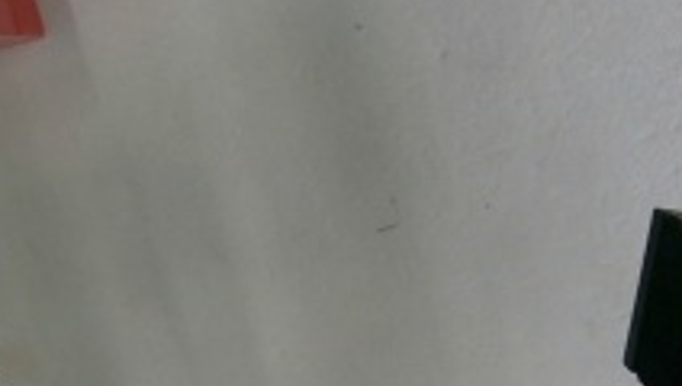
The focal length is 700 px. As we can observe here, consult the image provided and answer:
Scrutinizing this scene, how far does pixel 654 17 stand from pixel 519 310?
2.80 inches

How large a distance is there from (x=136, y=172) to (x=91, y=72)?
0.075 ft

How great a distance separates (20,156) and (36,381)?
2.03 inches

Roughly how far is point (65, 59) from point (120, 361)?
68mm

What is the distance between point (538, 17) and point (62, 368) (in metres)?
0.13

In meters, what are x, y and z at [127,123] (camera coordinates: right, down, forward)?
(-0.045, -0.015, 0.144)

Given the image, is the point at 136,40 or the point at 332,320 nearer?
the point at 136,40

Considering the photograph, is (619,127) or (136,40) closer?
(136,40)

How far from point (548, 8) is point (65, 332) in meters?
0.13

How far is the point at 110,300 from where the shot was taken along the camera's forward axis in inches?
5.87

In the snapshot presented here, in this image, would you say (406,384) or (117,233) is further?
(406,384)

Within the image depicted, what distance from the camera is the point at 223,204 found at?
15.1 cm

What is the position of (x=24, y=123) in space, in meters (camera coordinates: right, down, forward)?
(-0.066, -0.015, 0.139)

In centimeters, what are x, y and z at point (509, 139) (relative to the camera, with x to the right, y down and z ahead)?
(3.7, -1.2, 16.3)

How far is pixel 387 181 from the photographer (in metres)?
0.16

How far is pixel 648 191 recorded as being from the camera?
0.17 meters

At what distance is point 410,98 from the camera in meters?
0.16

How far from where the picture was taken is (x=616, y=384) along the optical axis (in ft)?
0.59

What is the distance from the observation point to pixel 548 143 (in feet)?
0.54

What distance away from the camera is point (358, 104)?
154 mm

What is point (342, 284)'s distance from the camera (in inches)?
6.32
